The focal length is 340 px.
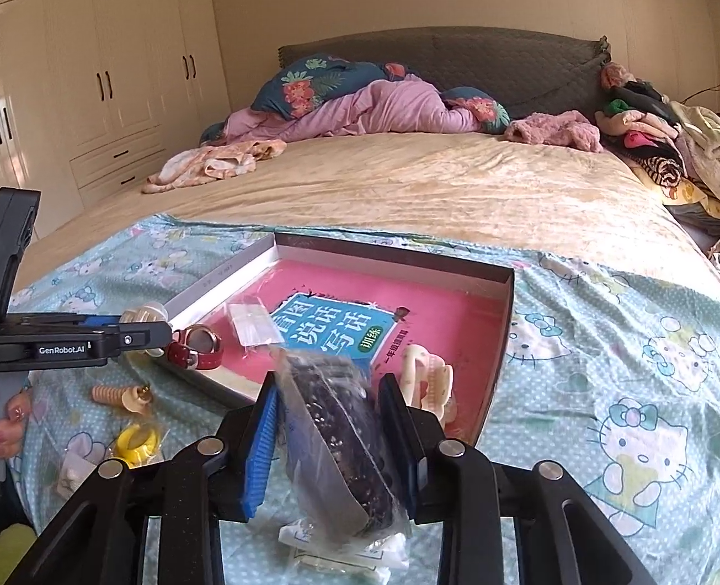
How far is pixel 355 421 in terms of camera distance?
4.26 inches

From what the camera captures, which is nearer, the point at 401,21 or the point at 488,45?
the point at 488,45

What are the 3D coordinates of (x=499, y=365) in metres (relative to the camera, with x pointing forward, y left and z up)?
(0.214, -0.096, -0.049)

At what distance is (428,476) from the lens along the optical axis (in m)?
0.076

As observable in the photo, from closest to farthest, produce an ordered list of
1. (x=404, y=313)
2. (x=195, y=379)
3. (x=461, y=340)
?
(x=195, y=379), (x=461, y=340), (x=404, y=313)

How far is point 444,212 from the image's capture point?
54.7cm

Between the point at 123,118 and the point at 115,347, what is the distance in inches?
96.56

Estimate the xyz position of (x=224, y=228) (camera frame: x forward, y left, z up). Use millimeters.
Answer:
(564, 241, 116)

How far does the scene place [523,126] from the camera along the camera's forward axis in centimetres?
112.4

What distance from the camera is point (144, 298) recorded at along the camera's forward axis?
391 mm

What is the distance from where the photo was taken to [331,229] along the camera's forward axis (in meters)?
0.502

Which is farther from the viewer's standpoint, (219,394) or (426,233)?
(426,233)

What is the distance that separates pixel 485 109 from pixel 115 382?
1534 mm

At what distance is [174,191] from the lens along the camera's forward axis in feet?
3.068

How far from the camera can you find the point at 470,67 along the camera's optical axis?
1.538 meters

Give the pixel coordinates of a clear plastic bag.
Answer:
(339, 433)

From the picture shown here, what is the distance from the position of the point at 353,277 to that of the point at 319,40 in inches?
95.05

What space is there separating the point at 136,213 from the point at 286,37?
6.973 ft
